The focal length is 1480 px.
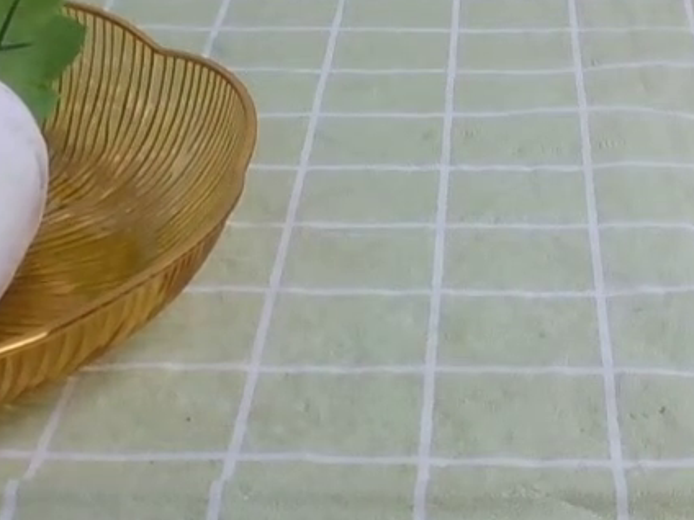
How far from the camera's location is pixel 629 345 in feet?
1.326

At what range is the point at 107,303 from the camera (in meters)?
0.364

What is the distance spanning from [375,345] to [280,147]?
127 mm

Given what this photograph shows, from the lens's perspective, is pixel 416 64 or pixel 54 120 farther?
pixel 416 64

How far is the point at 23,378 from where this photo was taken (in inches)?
14.32

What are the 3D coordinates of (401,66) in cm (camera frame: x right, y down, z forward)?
(2.1, -7.4, 57.5)

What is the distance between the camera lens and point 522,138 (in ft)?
1.696

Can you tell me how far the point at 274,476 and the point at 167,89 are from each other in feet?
0.558

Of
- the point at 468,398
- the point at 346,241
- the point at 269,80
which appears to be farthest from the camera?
the point at 269,80

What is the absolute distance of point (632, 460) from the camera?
36.0 centimetres

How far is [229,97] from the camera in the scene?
1.541 ft

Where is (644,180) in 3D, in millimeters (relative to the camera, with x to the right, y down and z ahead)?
(98, -26, 487)

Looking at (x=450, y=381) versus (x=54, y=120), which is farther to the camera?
(x=54, y=120)

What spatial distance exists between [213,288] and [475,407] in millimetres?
98

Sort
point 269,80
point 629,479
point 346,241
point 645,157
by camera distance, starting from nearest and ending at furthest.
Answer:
1. point 629,479
2. point 346,241
3. point 645,157
4. point 269,80

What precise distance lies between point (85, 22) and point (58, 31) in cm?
2.2

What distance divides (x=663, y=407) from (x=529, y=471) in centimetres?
4.4

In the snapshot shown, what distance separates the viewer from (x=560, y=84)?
1.817 ft

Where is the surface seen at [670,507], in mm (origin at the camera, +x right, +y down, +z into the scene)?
(76, 58, 342)

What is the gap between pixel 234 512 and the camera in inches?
13.80

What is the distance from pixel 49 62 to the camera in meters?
0.495

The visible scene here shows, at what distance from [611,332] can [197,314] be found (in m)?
0.118

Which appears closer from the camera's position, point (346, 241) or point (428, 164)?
point (346, 241)
